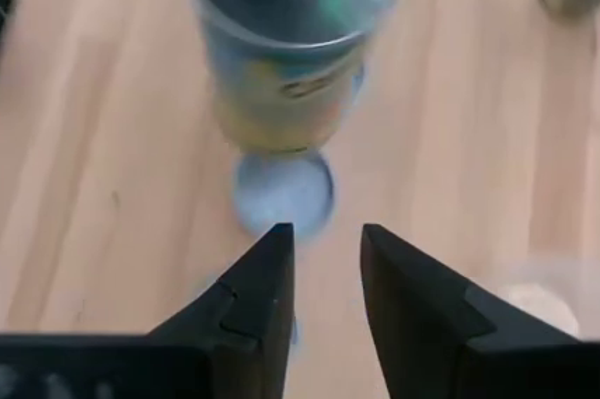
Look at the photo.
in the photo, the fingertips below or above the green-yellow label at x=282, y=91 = below
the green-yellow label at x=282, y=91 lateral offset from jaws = 13mm to the left
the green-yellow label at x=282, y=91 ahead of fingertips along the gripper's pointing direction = 53mm
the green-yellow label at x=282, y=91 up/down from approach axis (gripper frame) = 27mm up
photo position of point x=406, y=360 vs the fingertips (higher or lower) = lower
